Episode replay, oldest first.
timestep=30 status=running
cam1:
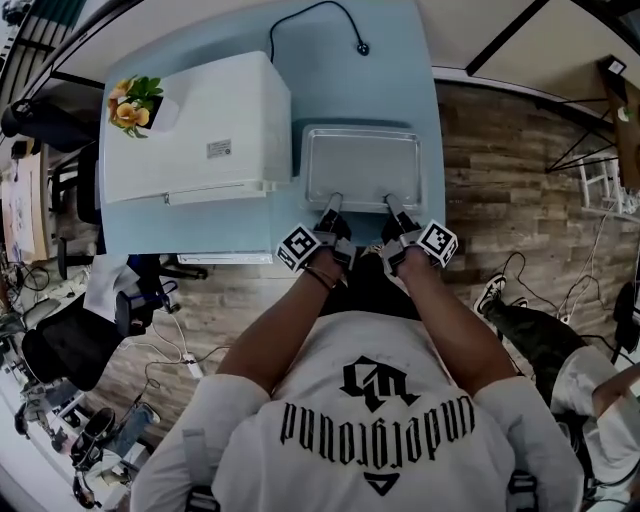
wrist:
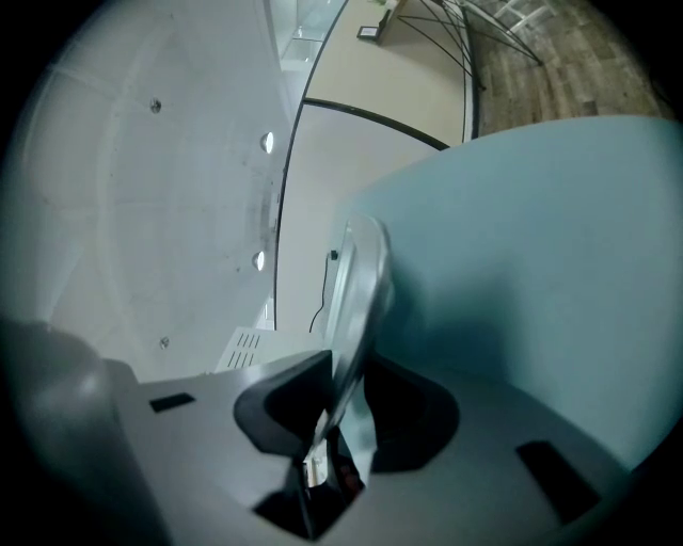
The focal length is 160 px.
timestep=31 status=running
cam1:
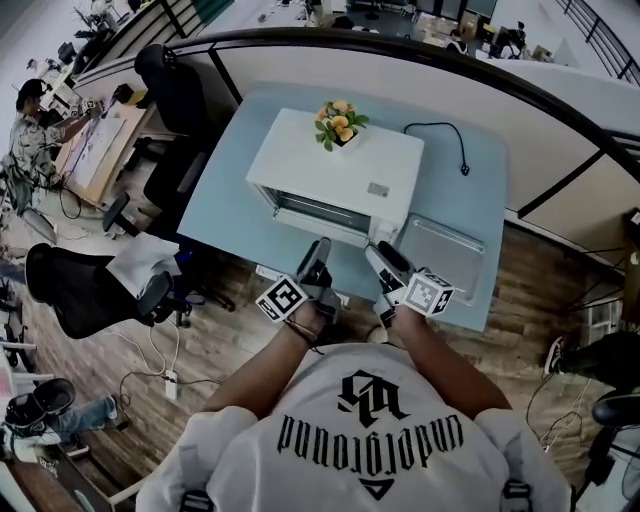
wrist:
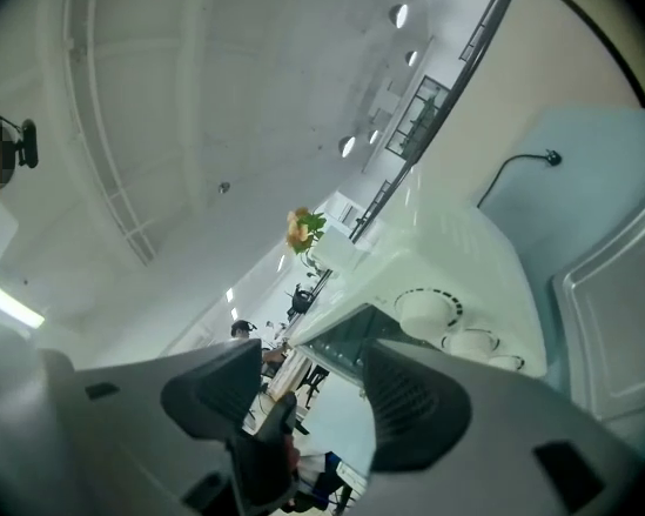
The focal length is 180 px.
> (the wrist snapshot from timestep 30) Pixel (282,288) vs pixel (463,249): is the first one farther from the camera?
yes
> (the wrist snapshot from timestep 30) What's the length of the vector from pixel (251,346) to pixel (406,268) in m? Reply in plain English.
The direct distance between pixel (251,346) and pixel (406,268) works out to 0.389m.
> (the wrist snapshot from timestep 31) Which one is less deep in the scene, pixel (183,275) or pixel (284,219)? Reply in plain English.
Between pixel (284,219) and pixel (183,275), the nearer to the camera turns out to be pixel (183,275).
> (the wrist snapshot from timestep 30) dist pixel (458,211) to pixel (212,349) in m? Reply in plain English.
Pixel (458,211) and pixel (212,349) are 3.901m apart.
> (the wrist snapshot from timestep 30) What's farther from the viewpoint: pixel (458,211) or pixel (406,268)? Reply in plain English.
When pixel (458,211) and pixel (406,268) are compared by camera distance, the farther is pixel (406,268).
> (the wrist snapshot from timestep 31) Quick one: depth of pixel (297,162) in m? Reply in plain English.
In camera coordinates, pixel (297,162) has a depth of 4.016m.
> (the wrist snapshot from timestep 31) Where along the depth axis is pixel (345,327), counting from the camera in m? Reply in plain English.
Pixel (345,327) appears at a camera distance of 0.475m.
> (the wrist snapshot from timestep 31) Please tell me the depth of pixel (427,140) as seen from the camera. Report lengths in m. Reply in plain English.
The distance between the lens and pixel (427,140) is 0.506m.
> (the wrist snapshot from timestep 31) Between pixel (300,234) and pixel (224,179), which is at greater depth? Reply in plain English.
Checking pixel (300,234) against pixel (224,179), the farther from the camera turns out to be pixel (224,179).
